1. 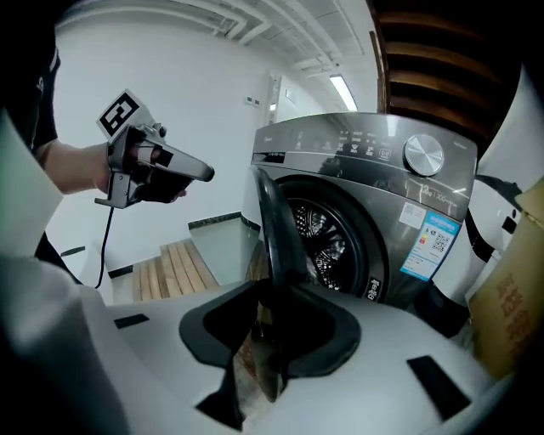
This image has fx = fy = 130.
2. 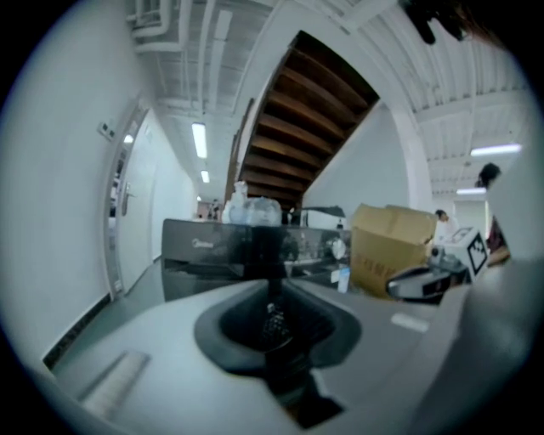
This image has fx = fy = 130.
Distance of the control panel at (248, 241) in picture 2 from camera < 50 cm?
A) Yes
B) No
A
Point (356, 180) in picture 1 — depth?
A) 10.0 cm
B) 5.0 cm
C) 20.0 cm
C
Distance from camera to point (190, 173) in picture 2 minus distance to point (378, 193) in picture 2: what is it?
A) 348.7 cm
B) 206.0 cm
B
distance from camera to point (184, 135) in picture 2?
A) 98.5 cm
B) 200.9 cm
B
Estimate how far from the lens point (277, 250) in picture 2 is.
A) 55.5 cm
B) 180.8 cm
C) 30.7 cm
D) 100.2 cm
C
